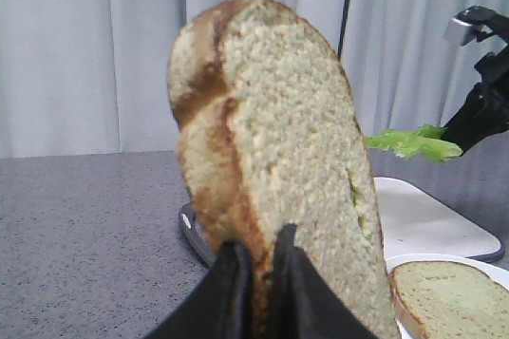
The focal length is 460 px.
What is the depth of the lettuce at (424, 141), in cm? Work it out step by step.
Real span: about 9.4 cm
Endpoints: (374, 135), (457, 146)
Span in the image = sqrt((457 - 374)^2 + (146 - 135)^2) = 84 px
Distance = focal length * real span / span in the image = 460 * 9.4 / 84 = 51.5 cm
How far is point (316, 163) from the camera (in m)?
0.143
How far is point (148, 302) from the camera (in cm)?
42.2
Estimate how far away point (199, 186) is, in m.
0.116
